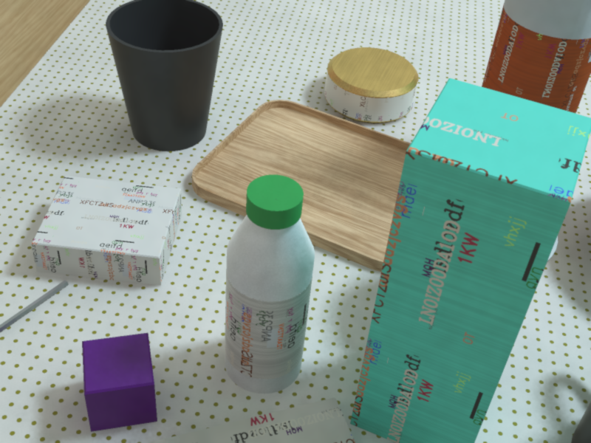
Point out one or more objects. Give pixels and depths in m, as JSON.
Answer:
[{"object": "cup", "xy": [166, 77], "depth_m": 0.608}, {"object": "can", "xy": [371, 85], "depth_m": 0.704}, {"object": "tray", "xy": [326, 169], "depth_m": 0.660}, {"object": "box", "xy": [108, 230], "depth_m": 0.550}]

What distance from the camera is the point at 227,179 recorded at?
64.1cm

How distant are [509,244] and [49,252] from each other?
325mm

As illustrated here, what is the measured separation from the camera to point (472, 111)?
36.7cm

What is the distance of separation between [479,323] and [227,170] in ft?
1.038

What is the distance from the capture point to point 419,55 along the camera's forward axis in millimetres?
820

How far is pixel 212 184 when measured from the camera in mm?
635

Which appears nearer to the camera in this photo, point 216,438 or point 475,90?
point 475,90

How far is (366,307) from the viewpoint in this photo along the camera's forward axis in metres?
0.551

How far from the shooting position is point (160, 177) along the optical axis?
642 millimetres

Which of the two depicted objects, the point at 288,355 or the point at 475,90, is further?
the point at 288,355

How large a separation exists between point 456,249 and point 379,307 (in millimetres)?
63

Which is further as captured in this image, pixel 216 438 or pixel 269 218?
pixel 216 438

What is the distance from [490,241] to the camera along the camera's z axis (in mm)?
351

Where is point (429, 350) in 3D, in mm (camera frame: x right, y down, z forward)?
(70, 67, 410)

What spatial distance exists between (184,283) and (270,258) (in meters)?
0.153

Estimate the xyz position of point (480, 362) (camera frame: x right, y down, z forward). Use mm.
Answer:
(94, 72, 400)

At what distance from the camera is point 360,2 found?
0.902 meters
